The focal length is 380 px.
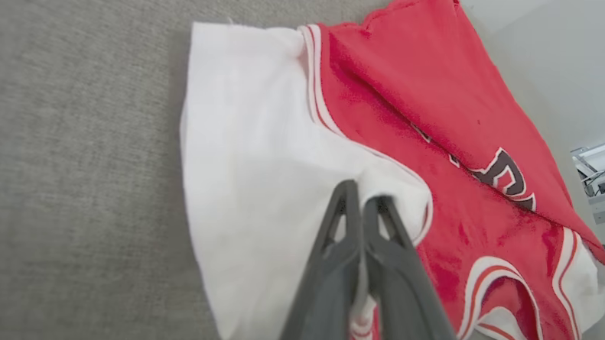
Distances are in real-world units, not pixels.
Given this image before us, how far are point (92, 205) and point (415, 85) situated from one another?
17.3 cm

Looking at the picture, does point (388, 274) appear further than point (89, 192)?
No

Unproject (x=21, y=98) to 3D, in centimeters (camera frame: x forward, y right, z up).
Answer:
(12.1, -8.3, 2.2)

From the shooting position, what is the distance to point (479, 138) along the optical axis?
10.00 inches

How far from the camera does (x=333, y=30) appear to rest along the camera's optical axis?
0.624ft

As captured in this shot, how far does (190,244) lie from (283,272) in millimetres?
33

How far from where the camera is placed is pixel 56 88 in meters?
0.126

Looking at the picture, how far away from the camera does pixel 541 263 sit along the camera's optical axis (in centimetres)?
28.1

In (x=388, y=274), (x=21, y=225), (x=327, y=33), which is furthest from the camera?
(x=327, y=33)

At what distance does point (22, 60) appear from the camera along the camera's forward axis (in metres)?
0.123

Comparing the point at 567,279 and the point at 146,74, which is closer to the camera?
the point at 146,74

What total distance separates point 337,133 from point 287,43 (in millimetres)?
46

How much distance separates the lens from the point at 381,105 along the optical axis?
8.04 inches

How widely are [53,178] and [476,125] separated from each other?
0.242 metres

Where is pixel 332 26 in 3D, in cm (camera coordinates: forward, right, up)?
(19.5, 1.5, 7.6)

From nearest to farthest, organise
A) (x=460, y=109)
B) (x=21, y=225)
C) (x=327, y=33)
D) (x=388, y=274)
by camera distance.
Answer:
(x=388, y=274)
(x=21, y=225)
(x=327, y=33)
(x=460, y=109)

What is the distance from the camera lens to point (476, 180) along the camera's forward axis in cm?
25.7

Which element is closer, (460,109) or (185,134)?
(185,134)

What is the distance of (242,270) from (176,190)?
36 mm

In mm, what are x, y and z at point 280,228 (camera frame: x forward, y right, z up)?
(138, -7, -21)

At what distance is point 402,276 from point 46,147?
0.364ft

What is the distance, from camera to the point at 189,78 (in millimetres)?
144

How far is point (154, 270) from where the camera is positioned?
5.29 inches
